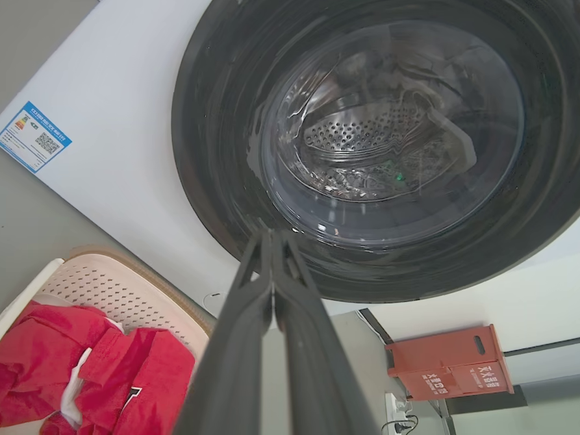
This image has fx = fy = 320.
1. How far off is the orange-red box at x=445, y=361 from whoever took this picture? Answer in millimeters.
1332 mm.
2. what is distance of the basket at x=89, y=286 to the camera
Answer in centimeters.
41.4 cm.
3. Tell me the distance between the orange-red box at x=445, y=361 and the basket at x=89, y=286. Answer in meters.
1.464 m.
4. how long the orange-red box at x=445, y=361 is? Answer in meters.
0.467 m.
